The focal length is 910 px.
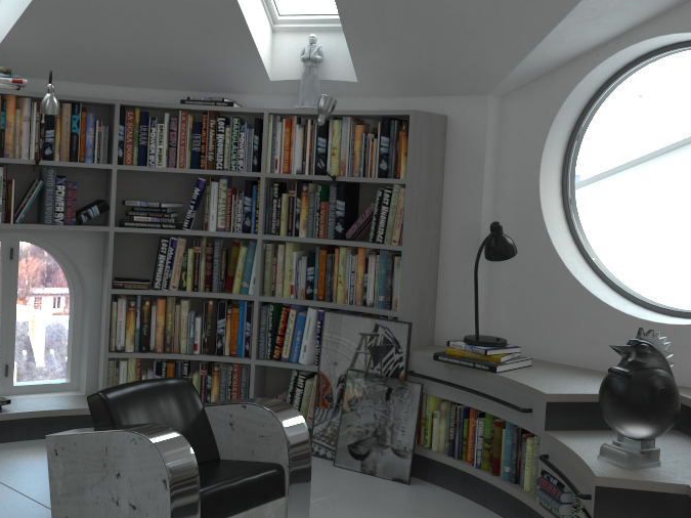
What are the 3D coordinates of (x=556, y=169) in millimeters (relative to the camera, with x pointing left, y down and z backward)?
(-1210, -518, -5276)

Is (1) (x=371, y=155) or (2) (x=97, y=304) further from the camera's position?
(2) (x=97, y=304)

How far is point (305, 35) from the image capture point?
560 centimetres

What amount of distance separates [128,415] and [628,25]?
3.13m

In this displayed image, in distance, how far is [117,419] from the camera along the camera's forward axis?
364 cm

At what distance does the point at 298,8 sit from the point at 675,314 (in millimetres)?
15630

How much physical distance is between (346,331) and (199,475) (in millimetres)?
2122

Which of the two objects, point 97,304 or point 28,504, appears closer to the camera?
point 28,504

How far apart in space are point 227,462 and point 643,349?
5.84 ft

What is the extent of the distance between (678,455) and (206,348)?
2.83 m

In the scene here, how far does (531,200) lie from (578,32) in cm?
100

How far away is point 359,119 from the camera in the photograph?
216 inches

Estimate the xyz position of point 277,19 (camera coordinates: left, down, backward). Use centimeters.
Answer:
(42, -149, -559)

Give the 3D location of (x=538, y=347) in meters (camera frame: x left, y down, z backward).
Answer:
(-1.08, 0.49, -5.17)

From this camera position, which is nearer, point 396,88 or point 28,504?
point 28,504

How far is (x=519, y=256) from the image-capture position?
5.23 metres

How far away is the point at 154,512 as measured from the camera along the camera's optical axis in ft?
10.7

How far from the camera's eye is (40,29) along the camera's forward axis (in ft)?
16.7

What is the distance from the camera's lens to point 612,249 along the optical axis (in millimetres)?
24709

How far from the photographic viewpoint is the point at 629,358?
3796 mm

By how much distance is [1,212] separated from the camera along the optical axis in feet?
17.0

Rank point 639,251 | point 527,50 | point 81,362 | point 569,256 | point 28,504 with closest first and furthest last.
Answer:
point 28,504 → point 527,50 → point 569,256 → point 81,362 → point 639,251

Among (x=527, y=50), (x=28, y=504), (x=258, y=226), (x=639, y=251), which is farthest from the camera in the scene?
(x=639, y=251)
